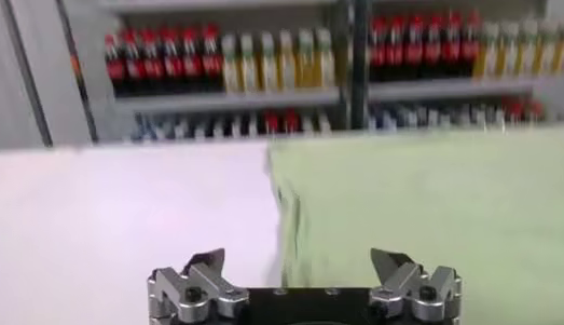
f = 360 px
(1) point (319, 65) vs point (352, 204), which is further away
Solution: point (319, 65)
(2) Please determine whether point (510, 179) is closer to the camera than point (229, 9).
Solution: yes
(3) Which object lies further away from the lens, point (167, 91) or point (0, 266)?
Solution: point (167, 91)
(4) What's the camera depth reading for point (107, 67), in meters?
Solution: ~1.3 meters
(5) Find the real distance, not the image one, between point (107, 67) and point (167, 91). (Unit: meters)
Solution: ~0.2 meters
